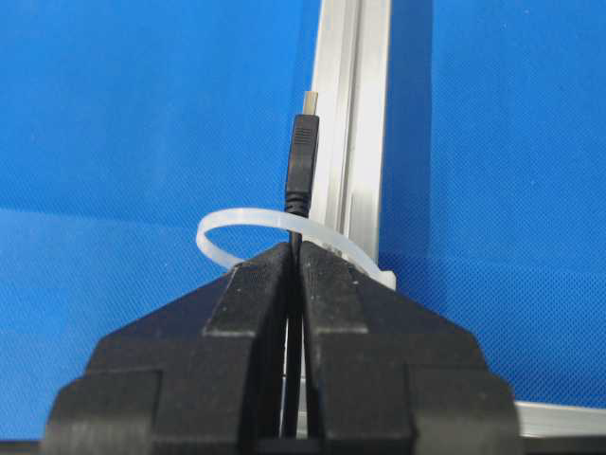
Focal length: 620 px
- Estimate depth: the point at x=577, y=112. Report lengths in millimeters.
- 266 millimeters
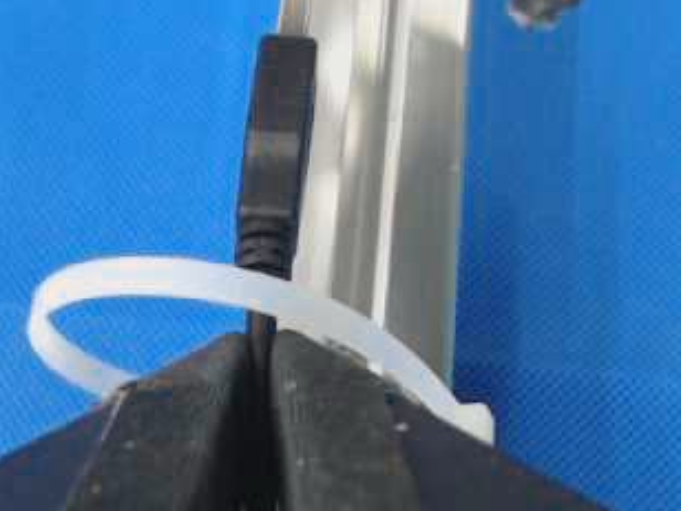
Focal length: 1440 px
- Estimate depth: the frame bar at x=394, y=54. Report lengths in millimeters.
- 238 millimeters
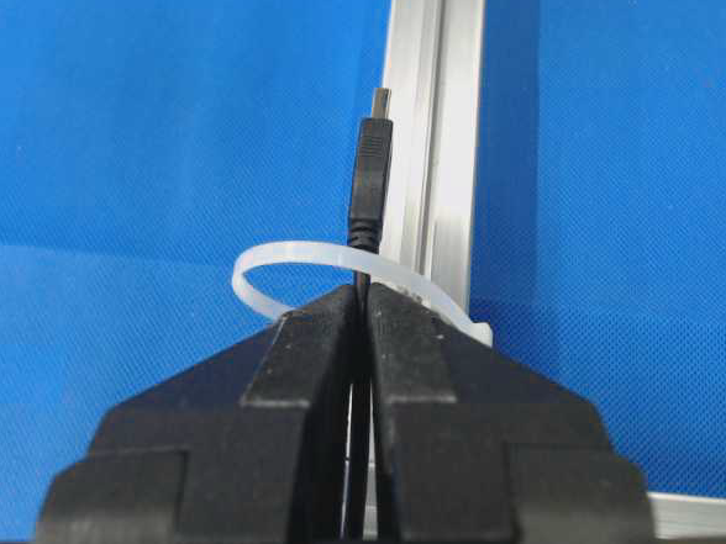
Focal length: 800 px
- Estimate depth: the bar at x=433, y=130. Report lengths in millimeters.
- 235 millimeters
